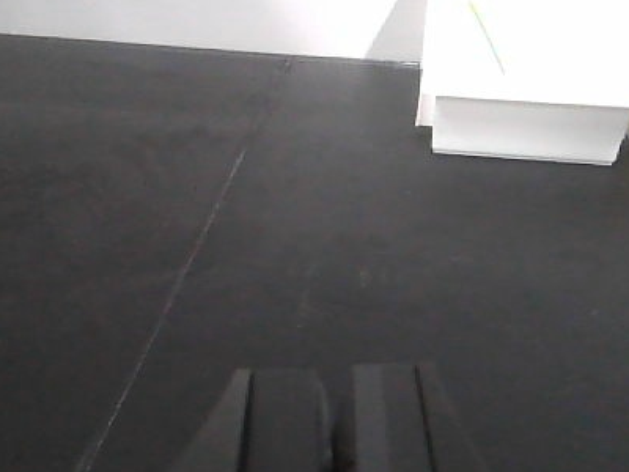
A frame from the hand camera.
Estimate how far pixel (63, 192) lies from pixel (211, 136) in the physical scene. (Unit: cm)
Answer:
That's roughly 12.6 centimeters.
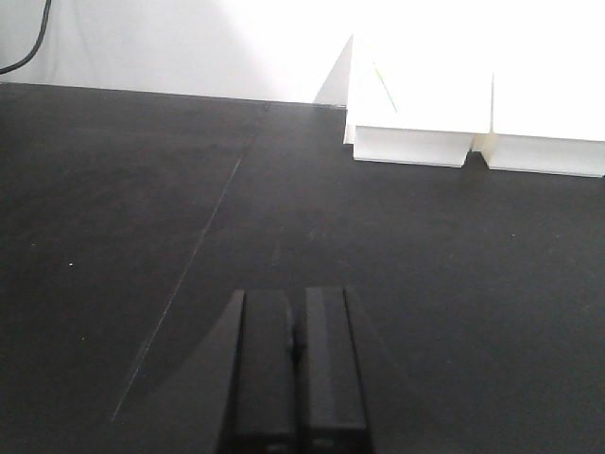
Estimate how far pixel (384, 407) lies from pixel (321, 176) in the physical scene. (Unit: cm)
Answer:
That's roughly 46.2 centimeters.
